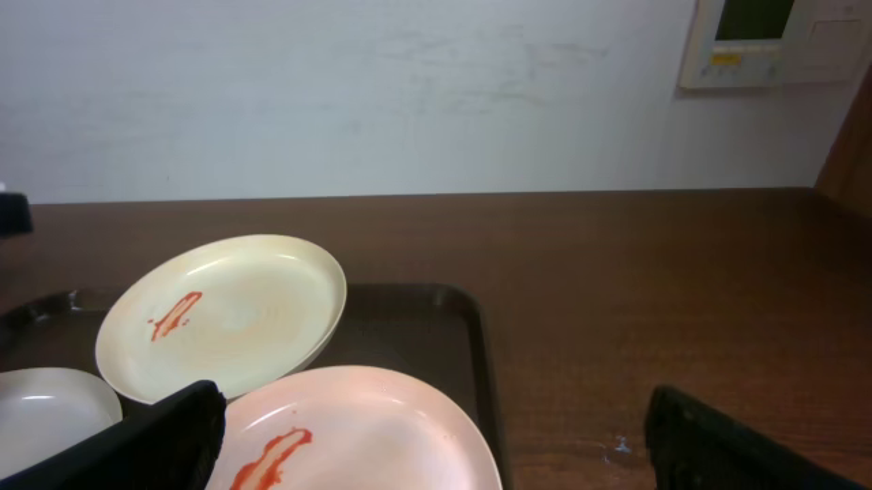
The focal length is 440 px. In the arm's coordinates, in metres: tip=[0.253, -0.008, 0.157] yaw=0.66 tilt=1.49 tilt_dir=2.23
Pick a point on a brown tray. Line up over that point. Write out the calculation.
Brown tray: pixel (410, 331)
Spot straight below the gripper: below the picture
Error right in the picture ~ -0.024 m
Error up in the picture ~ 0.221 m
Picture right, in the arm's axes = (cos(yaw), sin(yaw)) = (cos(0.66), sin(0.66)) = (0.790, 0.613)
Picture up, in the arm's axes = (-sin(yaw), cos(yaw)) = (-0.613, 0.790)
Move = error right * picture right + error up * picture up = -0.024 * (0.790, 0.613) + 0.221 * (-0.613, 0.790) = (-0.154, 0.160) m
Goal = tip + move = (0.253, -0.008) + (-0.154, 0.160) = (0.099, 0.152) m
Distance to move = sqrt((-0.154)**2 + 0.160**2) = 0.222 m
Lined up before the move (within 0.02 m)? 0.222 >= 0.02, so no
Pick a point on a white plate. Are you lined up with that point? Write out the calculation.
White plate: pixel (225, 319)
Spot straight below the gripper: below the picture
Error right in the picture ~ -0.178 m
Error up in the picture ~ 0.222 m
Picture right, in the arm's axes = (cos(yaw), sin(yaw)) = (cos(0.66), sin(0.66)) = (0.790, 0.613)
Picture up, in the arm's axes = (-sin(yaw), cos(yaw)) = (-0.613, 0.790)
Move = error right * picture right + error up * picture up = -0.178 * (0.790, 0.613) + 0.222 * (-0.613, 0.790) = (-0.277, 0.066) m
Goal = tip + move = (0.253, -0.008) + (-0.277, 0.066) = (-0.024, 0.058) m
Distance to move = sqrt((-0.277)**2 + 0.066**2) = 0.285 m
Lined up (within 0.02 m)? 0.285 >= 0.02, so no
